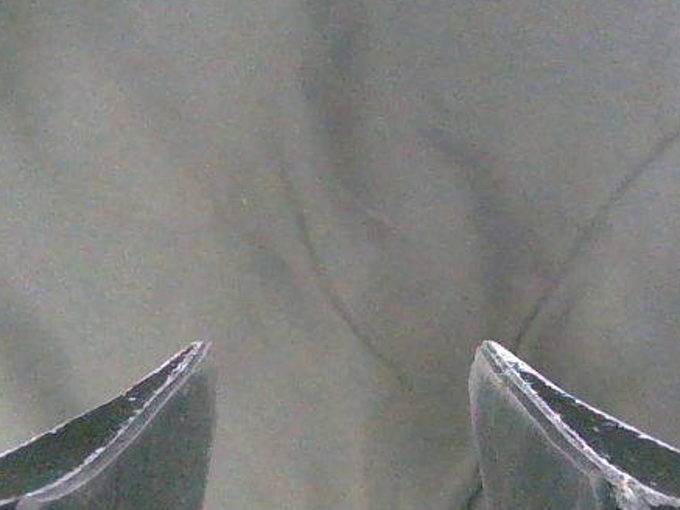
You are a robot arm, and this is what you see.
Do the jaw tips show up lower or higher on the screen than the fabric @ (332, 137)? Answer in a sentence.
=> The jaw tips are lower in the 2D image.
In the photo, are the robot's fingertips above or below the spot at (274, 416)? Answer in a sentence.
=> The robot's fingertips appear above the spot at (274, 416) in the photo.
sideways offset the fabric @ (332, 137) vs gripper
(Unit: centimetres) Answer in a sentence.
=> My estimate is 0.4 cm to the left.
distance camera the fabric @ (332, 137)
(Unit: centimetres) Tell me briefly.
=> Close to 22.7 cm.
